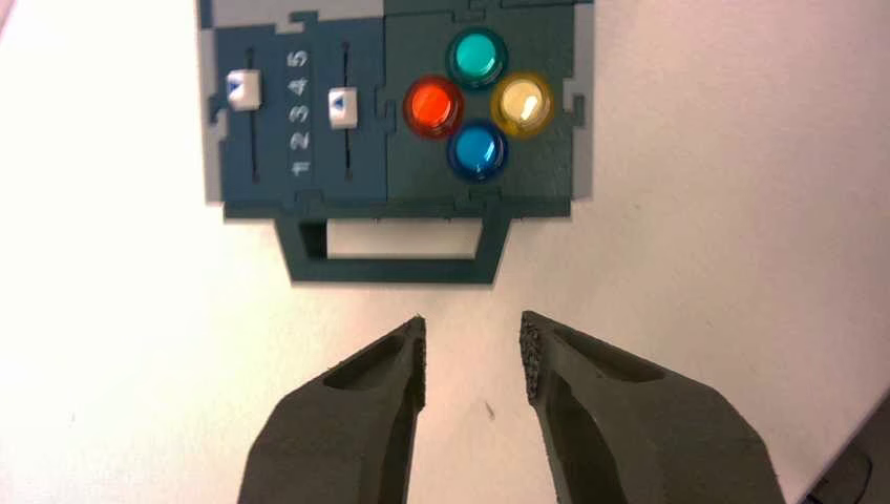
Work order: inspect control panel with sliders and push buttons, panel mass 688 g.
Input: I'm wondering whether the blue button located at x=477, y=150 is less wide than 0.01 m. Write 1 for yes and 0 for no.
Output: 0
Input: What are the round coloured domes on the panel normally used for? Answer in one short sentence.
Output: They are buttons, normally pressed to trigger or switch something.
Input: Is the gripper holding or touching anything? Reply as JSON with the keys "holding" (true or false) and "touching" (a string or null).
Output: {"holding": false, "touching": null}
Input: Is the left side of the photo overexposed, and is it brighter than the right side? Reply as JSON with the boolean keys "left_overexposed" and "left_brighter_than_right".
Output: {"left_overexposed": true, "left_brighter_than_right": true}
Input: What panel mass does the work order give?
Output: 688 g
Input: At what distance from the camera does the blue button located at x=477, y=150 appear? In meters, please.
Output: 0.232
